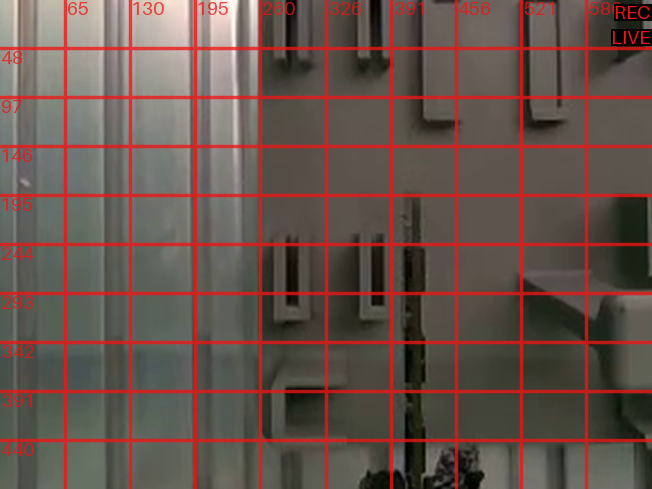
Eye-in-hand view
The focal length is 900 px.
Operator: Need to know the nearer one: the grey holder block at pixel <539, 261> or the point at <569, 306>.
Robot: the point at <569, 306>
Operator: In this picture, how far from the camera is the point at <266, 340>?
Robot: roughly 408 mm
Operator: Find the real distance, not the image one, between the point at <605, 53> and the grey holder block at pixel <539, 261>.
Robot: roughly 98 mm
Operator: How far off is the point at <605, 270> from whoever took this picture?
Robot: roughly 399 mm
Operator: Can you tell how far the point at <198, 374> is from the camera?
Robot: roughly 414 mm
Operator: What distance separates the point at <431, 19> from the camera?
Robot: roughly 383 mm
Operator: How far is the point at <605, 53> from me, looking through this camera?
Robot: roughly 392 mm
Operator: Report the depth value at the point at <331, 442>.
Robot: roughly 372 mm
